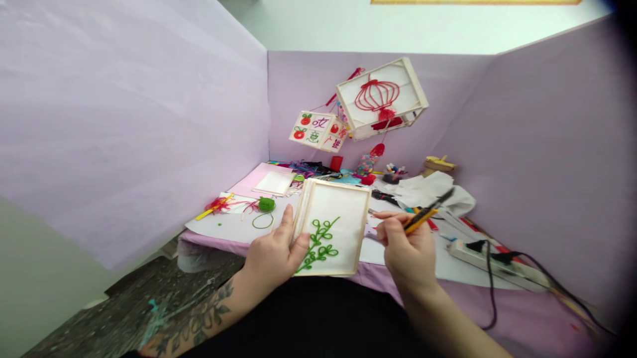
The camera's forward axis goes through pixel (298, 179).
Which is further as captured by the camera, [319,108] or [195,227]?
[319,108]

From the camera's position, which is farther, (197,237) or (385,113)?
(385,113)

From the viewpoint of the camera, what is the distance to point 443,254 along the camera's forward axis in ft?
1.21

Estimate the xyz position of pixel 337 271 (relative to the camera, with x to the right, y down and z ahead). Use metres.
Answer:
(0.065, 0.203, 0.259)

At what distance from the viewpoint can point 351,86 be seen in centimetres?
47.8

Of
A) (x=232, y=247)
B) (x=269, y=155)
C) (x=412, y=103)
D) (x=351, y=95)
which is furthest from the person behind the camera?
(x=269, y=155)

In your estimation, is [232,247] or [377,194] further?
[377,194]

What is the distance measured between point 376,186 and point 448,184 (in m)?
0.23

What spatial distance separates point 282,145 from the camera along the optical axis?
86.4 cm

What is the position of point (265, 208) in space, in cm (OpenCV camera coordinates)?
(-9.6, 11.5, 45.9)

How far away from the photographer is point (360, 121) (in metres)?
0.47

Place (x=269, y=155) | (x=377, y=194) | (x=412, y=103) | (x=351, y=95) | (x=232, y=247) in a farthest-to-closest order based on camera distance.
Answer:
1. (x=269, y=155)
2. (x=377, y=194)
3. (x=351, y=95)
4. (x=412, y=103)
5. (x=232, y=247)

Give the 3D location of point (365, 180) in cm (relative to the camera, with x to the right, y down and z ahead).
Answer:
(29.7, 0.7, 68.6)

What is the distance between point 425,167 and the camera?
60.0 cm

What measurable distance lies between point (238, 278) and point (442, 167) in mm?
719

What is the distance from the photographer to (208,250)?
44.1 cm

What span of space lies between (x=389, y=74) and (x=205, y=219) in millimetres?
744

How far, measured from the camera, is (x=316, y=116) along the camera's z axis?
0.56 meters

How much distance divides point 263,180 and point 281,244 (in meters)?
0.45

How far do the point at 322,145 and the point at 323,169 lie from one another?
230 millimetres

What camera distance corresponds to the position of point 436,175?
550 millimetres

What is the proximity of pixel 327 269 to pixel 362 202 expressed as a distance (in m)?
0.16

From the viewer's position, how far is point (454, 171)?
21.97 inches
